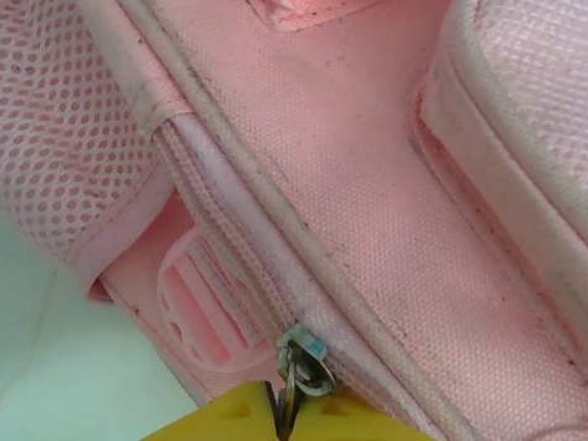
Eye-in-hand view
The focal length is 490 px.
| sensor-to-surface at (x=31, y=434) distance | 15.1 centimeters |
| depth at the surface at (x=35, y=415) | 15.2 centimeters |
| estimated depth of the surface at (x=122, y=396) | 15.8 centimeters |
| the surface at (x=525, y=312) distance to camera | 8.9 centimeters |
